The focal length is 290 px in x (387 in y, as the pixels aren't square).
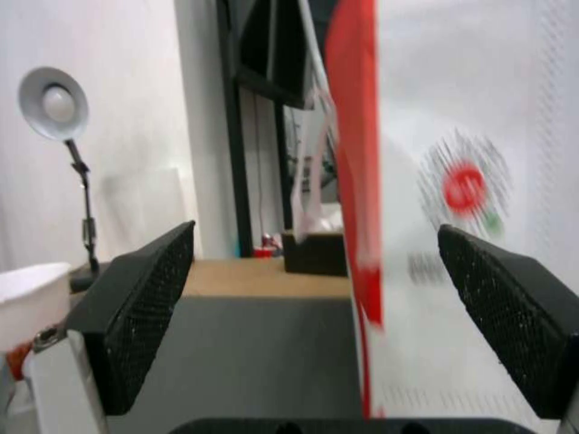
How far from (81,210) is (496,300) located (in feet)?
4.142

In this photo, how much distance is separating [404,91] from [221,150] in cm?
96.7

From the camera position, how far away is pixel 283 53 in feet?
3.642

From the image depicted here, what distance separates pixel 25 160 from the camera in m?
1.083

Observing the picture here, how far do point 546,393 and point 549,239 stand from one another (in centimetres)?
10.3

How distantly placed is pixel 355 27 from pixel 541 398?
0.145 meters

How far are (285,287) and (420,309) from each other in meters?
0.527

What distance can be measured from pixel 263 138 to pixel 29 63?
2.764ft

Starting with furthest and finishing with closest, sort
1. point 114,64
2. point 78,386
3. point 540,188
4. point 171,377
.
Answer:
point 114,64 → point 171,377 → point 540,188 → point 78,386

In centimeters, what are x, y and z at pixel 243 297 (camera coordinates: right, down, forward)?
(-10.4, 13.2, 65.5)

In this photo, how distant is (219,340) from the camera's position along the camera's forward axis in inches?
19.88

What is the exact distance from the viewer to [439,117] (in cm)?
14.9

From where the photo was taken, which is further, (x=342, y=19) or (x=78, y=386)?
(x=342, y=19)

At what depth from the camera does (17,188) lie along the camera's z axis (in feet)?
3.658

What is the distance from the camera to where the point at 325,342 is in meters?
0.465

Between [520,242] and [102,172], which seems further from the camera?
[102,172]

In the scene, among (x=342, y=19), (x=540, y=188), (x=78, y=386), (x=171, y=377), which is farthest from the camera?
(x=171, y=377)

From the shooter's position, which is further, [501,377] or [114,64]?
[114,64]

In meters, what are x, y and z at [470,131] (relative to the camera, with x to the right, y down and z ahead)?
(0.091, -0.033, 0.147)

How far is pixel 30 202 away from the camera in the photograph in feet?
3.635

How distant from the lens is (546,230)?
14.5 centimetres

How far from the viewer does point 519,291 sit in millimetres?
79

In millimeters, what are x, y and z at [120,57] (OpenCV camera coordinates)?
(-536, -384, 918)
